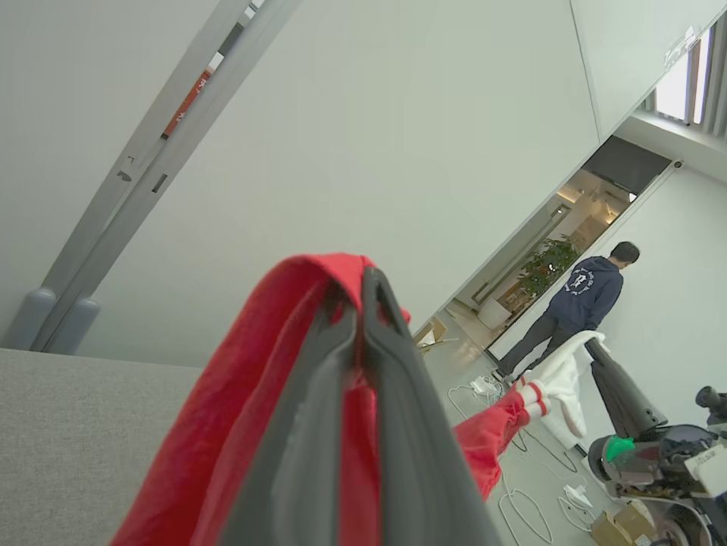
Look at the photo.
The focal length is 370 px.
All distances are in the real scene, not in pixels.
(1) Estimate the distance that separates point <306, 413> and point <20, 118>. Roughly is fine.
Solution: 58 cm
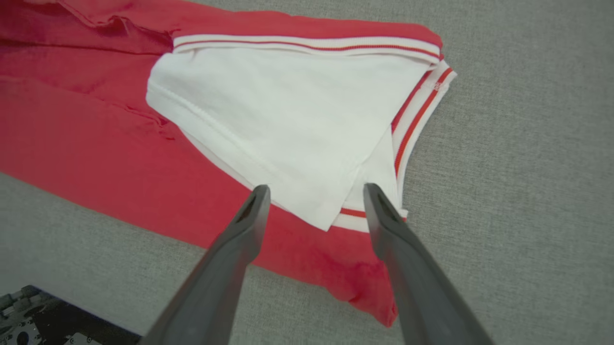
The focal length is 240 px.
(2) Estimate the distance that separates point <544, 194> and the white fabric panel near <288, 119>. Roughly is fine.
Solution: 17 cm
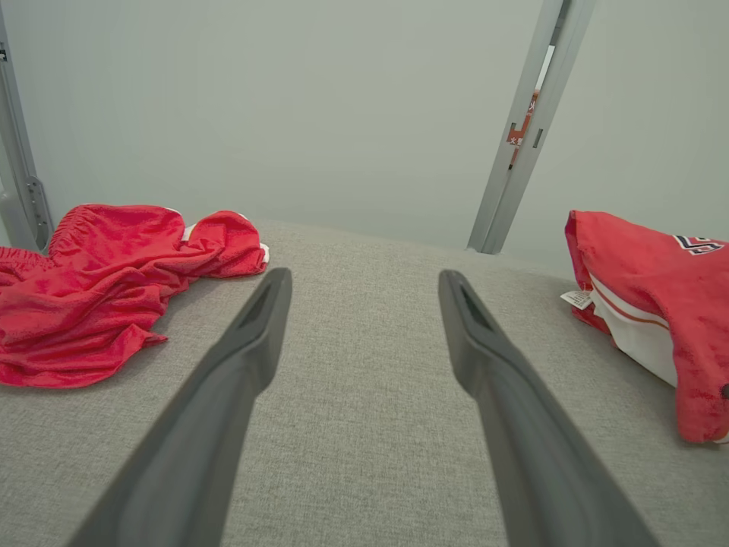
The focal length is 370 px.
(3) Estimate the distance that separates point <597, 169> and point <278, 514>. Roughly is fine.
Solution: 79 cm
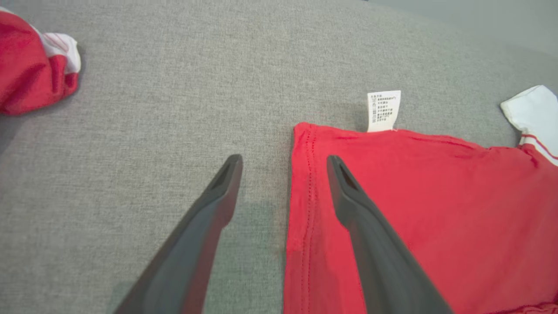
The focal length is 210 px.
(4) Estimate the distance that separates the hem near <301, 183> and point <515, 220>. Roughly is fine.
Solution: 21 cm
